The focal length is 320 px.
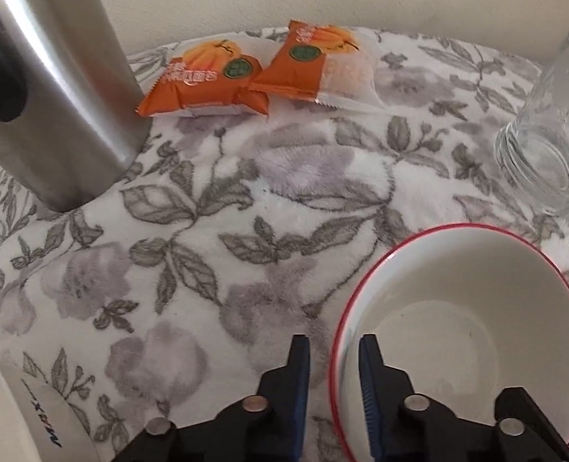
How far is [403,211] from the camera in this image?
0.577ft

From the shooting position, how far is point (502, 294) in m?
0.123

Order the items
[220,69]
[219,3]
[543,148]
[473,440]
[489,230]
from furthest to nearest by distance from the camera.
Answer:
[219,3], [220,69], [543,148], [489,230], [473,440]

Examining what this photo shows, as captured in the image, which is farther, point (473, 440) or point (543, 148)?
point (543, 148)

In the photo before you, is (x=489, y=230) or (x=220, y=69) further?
(x=220, y=69)

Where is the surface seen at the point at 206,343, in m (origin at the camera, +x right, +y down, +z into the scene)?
(-0.043, 0.059, 0.158)

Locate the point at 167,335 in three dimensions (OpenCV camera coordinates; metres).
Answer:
(-0.067, 0.056, 0.162)

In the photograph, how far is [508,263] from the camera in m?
0.111

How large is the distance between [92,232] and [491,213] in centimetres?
26.6

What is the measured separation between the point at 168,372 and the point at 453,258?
0.513 feet

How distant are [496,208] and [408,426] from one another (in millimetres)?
164

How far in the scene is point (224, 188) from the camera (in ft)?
0.630

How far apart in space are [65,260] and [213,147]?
13.4 cm

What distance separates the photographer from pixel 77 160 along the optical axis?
0.181 metres

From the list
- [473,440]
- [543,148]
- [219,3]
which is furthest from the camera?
[219,3]

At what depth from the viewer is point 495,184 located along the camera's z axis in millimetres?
179

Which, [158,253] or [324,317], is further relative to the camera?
[158,253]

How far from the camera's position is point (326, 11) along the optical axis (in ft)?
0.953

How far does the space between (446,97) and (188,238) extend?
224mm

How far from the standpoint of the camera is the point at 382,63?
0.244 metres

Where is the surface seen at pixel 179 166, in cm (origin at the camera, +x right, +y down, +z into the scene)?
(-7.2, -4.4, 20.3)

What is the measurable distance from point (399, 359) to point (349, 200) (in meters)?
0.094

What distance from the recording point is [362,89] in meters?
0.193
